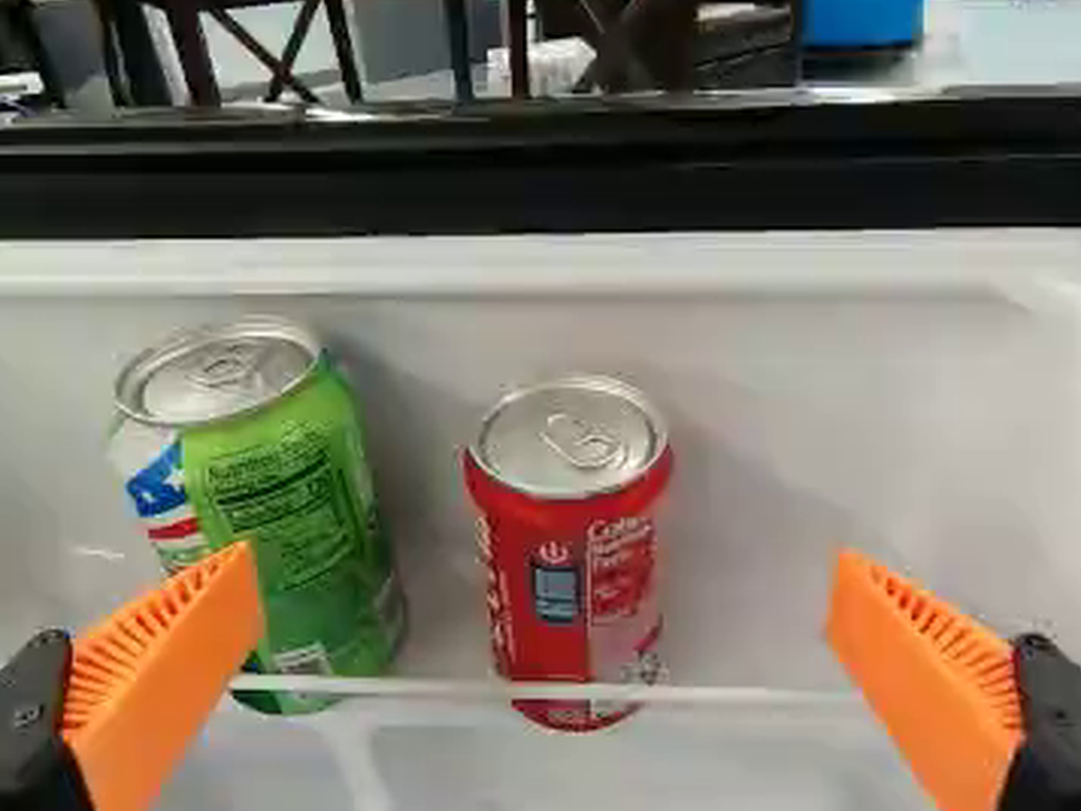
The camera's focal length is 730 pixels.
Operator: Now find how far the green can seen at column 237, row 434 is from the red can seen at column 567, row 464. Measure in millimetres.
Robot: 83 millimetres
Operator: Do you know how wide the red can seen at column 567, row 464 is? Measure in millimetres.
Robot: 46 millimetres
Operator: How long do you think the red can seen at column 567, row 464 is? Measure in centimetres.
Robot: 8.6 centimetres
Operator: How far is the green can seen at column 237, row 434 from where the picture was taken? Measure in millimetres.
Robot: 180 millimetres
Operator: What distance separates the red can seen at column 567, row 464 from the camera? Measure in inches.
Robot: 7.3 inches
